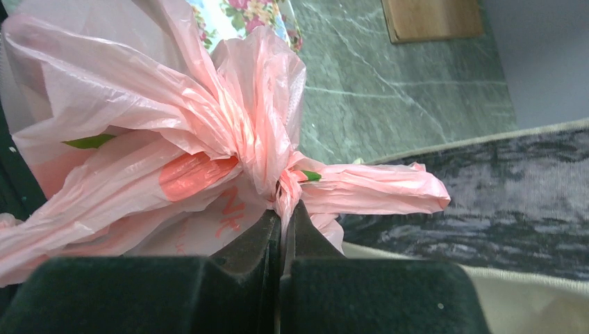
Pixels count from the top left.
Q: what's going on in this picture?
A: a dark gripper is holding a thin pink plastic bag by its gathered, tied top, above a greenish marbled surface.
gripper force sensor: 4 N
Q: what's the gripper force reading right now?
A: 4 N
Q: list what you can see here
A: pink plastic bag, black gripper fingers, green marbled surface, floral-patterned item, brown wooden-looking piece
Q: Depth estimate for the knot at pixel (x=268, y=168), please. Give it in centimeters. Return JSON.
A: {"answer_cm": 11}
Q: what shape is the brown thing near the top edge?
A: rectangular, with a squared corner
Q: What's the distance from my viewpoint to point (x=224, y=32) (centimeters)? Return JSON.
A: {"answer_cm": 34}
